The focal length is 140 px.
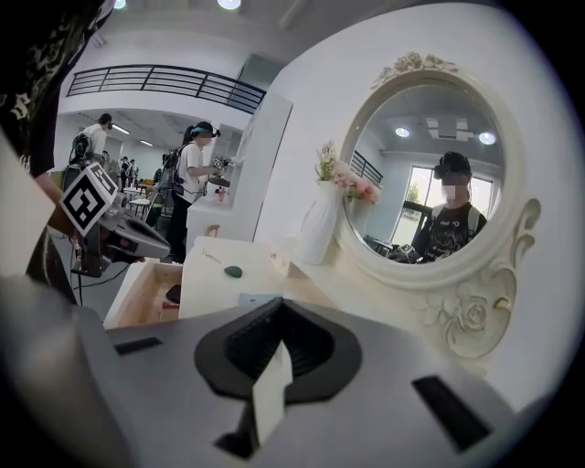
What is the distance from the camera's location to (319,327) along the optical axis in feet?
0.219

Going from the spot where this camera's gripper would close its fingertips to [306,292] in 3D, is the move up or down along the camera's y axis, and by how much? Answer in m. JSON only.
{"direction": "down", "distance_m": 0.131}

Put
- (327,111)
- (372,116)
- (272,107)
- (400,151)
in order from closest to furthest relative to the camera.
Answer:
1. (400,151)
2. (372,116)
3. (327,111)
4. (272,107)

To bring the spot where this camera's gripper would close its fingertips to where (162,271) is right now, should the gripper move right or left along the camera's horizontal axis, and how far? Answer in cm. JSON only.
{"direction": "left", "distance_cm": 43.0}

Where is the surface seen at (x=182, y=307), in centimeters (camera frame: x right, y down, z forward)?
(-21.1, 15.1, 22.2)

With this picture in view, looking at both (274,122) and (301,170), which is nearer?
(301,170)

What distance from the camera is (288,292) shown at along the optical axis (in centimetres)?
38.4

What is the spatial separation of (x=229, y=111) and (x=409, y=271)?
3.702 metres

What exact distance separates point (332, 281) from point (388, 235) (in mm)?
191

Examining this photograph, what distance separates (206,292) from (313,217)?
0.346 meters

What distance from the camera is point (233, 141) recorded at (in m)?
2.791

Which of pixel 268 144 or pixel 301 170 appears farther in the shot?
pixel 268 144

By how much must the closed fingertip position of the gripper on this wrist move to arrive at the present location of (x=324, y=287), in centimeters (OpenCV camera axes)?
(9.5, 7.3, 19.7)

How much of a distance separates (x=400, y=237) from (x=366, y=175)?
0.225 meters

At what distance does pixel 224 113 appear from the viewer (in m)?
2.243

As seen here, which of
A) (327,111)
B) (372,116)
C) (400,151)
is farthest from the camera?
(327,111)

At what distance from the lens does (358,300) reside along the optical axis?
0.277 m

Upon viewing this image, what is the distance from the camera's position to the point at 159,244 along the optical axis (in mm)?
189

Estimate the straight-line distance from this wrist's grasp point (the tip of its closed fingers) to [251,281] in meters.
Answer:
0.301

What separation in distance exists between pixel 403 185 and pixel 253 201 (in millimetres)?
1069

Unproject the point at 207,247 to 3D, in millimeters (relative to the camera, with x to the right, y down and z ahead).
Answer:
(-301, 52, 484)

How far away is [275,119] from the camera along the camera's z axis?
971 mm

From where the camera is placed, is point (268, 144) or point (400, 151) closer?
point (400, 151)

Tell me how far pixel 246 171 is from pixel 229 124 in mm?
2446

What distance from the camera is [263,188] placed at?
1160 millimetres

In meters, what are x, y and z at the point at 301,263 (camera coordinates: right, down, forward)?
(0.044, 0.088, 0.394)

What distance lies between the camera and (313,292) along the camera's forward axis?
41.3 centimetres
